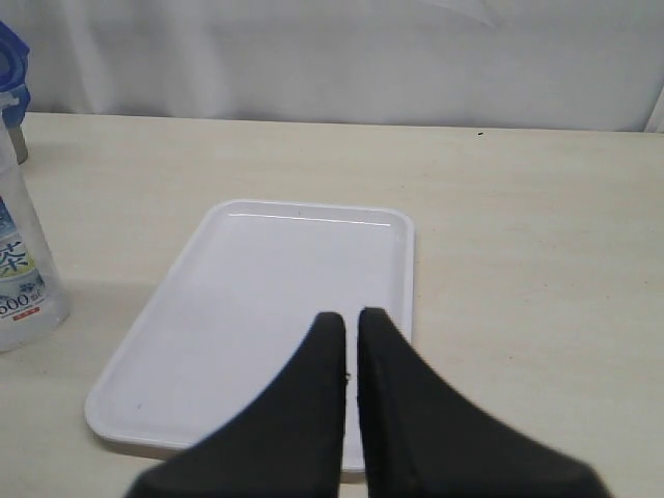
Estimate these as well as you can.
(1) Under 2 metres from the camera, the spot at <219, 75>? Reply YES or NO.
Solution: YES
(2) Is the spot at <36, 419> in excess of 0.14 metres from the lens? Reply YES or NO.
Solution: YES
(3) What's the distance to the spot at <59, 261> from the camera position? (in metres)
Solution: ~0.468 metres
(4) what is distance of the spot at <142, 374> to the camera
(in metres)
Solution: ~0.359 metres
(5) What is the depth value of the spot at <494, 212>? (in metres)
Solution: ~0.520 metres
(6) I want to know how far the spot at <502, 26> is from the camera. (in metres)
Solution: ~0.619 metres
